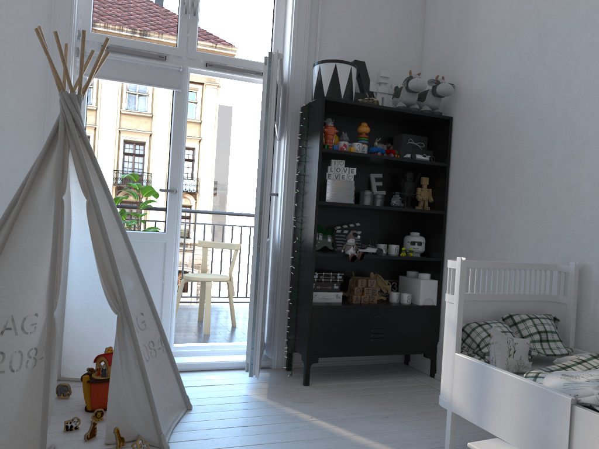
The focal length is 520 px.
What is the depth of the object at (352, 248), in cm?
308.0
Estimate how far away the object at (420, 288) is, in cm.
342.0
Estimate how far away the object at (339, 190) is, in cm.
315.8
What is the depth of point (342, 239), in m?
3.337
